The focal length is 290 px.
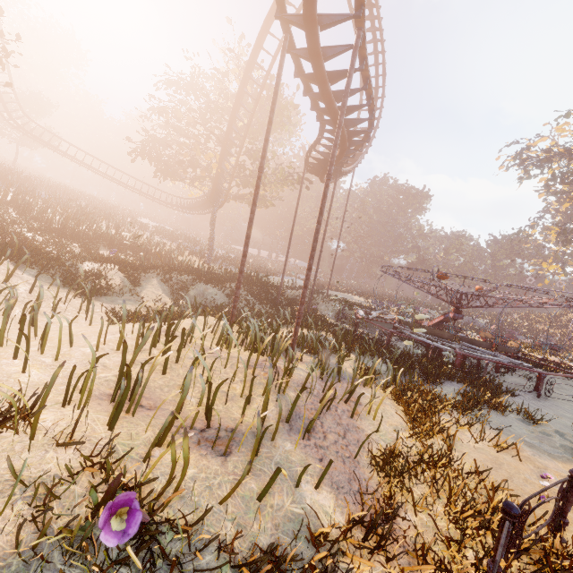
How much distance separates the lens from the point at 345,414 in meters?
6.54

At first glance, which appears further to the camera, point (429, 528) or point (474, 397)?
point (474, 397)

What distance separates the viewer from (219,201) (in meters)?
28.8

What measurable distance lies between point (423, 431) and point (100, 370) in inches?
261

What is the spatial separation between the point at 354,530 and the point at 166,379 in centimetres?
396

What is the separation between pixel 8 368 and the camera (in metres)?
4.42

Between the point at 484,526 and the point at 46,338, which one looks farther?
the point at 46,338

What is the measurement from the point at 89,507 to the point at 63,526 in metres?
0.34

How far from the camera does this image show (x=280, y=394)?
621 cm

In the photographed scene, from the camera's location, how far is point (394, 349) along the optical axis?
12.9 meters

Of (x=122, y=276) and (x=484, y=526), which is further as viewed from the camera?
(x=122, y=276)

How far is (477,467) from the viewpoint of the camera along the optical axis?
16.6 ft

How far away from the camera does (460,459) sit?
568cm

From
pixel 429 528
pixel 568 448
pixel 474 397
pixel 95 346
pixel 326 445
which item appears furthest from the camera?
pixel 474 397

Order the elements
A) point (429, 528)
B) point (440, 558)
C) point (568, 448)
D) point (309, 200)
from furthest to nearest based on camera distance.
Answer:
1. point (309, 200)
2. point (568, 448)
3. point (429, 528)
4. point (440, 558)

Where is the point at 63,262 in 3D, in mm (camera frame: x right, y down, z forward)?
(-9192, -976, 11789)

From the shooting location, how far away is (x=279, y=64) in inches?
329

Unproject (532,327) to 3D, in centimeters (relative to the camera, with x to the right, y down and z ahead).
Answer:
(3552, 589, 4141)

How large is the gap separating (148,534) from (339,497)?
268 cm

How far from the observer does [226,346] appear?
8.10 meters

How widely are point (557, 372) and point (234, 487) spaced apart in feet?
65.2

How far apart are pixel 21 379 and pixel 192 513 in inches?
130

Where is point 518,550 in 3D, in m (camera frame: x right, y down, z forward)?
(2.85, 3.24, 3.52)
